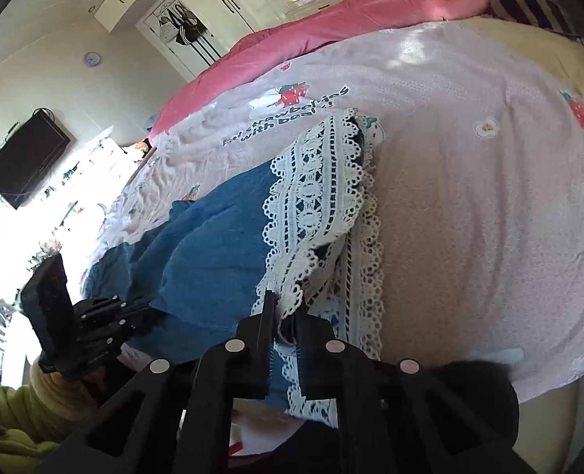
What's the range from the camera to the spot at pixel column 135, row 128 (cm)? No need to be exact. 200 centimeters
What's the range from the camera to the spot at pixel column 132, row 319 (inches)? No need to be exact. 8 inches
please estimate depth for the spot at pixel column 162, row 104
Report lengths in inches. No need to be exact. 93 inches
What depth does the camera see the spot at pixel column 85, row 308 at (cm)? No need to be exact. 21 centimeters
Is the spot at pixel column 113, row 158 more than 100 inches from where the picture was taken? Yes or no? No
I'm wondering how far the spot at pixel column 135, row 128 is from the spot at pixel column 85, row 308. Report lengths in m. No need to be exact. 2.60 meters
